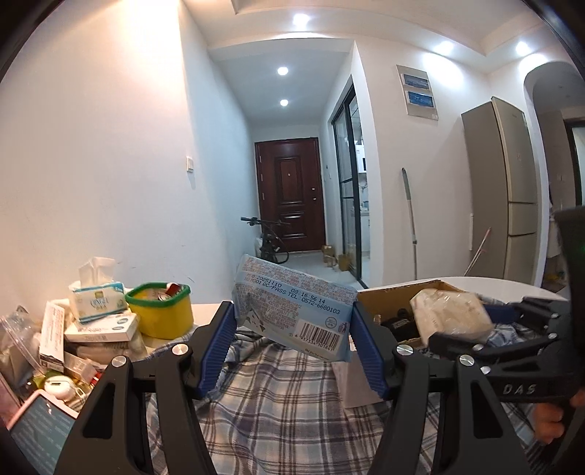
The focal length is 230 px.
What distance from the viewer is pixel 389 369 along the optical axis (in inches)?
2.47

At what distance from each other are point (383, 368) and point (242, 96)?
319.1 centimetres

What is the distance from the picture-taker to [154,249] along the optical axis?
84.0 centimetres

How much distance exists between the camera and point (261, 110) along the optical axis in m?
2.998

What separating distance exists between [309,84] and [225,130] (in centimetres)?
121.8

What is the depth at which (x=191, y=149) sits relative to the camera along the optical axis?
1.236 meters

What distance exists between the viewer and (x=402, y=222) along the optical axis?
152.1 cm

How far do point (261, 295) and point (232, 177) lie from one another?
7.886 feet

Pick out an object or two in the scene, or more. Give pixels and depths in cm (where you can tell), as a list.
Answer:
- tissue box [97, 298]
- pale blue tissue pack [292, 314]: 10.7 cm
- yellow tub [161, 311]: 35.0 cm

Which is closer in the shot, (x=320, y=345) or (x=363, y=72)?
(x=320, y=345)

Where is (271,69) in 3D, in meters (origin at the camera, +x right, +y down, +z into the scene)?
(-0.216, -1.887, 1.848)

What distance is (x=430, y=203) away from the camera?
1495 mm

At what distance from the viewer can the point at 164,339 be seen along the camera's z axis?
364mm

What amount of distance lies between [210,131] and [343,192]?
1946mm

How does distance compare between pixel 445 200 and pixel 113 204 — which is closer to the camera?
pixel 113 204

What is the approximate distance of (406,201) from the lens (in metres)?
1.494

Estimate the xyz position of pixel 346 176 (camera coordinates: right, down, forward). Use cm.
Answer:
(69.7, -89.8, 271.4)

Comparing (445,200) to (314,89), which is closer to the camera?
(445,200)
